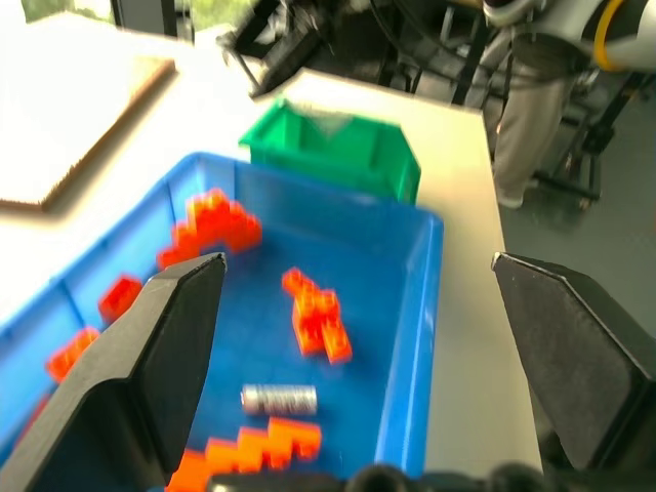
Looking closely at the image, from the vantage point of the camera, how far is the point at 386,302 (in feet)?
1.015

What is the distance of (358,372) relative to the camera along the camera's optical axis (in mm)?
265

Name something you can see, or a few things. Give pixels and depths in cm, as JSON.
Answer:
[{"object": "battery", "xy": [278, 398], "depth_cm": 23.7}]

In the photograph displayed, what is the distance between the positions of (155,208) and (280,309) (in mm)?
123

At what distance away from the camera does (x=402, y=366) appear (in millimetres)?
250

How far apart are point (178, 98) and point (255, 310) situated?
38.2 cm

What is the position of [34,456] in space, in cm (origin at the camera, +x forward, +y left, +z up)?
(5.1, 3.7, -2.7)

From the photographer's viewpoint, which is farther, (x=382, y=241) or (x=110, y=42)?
(x=110, y=42)

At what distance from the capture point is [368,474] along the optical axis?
0.055 meters

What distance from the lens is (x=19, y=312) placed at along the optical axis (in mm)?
212

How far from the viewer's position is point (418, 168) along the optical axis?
0.419 metres

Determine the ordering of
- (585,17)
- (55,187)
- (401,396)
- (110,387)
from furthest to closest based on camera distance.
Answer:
(55,187) → (585,17) → (401,396) → (110,387)

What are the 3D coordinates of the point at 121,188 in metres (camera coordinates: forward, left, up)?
(0.390, 0.200, 0.058)

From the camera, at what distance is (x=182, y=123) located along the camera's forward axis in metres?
0.497

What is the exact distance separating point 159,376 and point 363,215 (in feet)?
0.898

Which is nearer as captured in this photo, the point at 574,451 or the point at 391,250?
the point at 574,451

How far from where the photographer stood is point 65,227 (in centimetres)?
34.1

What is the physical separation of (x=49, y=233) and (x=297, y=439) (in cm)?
27.2
